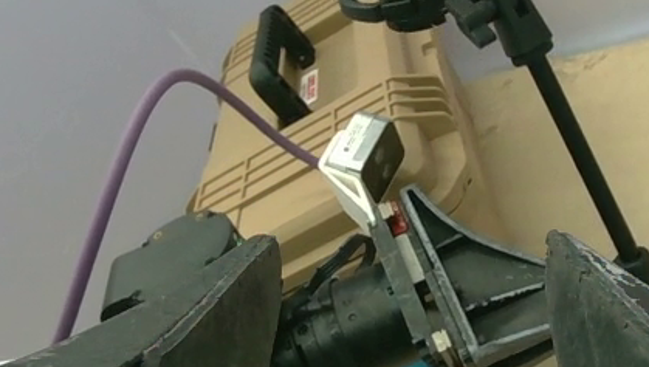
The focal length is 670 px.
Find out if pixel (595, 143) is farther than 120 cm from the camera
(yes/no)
no
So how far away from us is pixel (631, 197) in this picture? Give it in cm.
Its depth is about 56.9 cm.
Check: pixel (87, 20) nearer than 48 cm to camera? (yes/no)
no
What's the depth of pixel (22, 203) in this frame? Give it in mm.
882 mm.
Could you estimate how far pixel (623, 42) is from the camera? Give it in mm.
The depth is 724 mm.
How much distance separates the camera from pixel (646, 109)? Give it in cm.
Approximately 62.9 cm.
